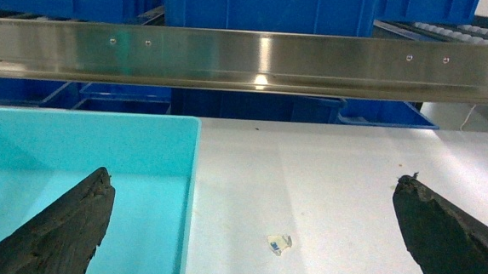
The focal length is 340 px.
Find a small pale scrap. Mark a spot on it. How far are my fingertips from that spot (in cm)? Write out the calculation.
Where the fingertips would meet: at (252, 180), depth: about 10.1 cm
Small pale scrap: at (278, 242), depth: about 39.8 cm
Forward = object depth - fingertip depth = 39.8 - 10.1 = 29.7 cm
Right of the fingertips: about 5.8 cm
Down from the fingertips: about 14.1 cm
Distance = sqrt(forward^2 + right^2 + down^2) = sqrt(29.7^2 + 5.8^2 + 14.1^2) = 33.4 cm
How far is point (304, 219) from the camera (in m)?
0.432
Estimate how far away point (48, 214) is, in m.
0.077
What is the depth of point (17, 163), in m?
0.477
